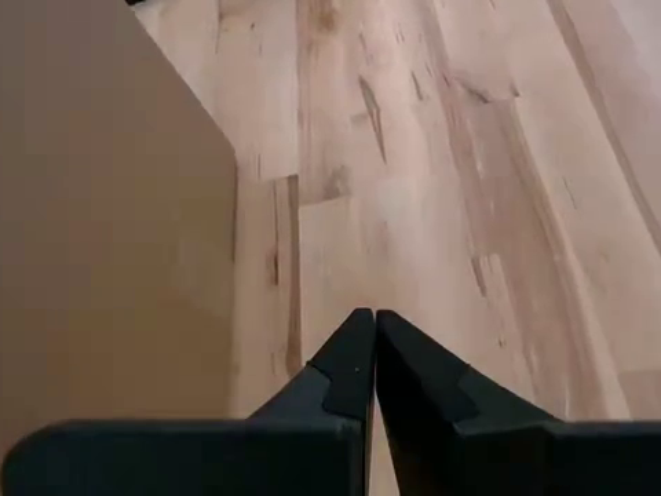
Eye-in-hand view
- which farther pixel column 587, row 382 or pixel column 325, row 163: pixel column 325, row 163
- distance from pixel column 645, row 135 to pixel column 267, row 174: 27.1 centimetres
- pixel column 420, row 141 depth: 34.0 centimetres
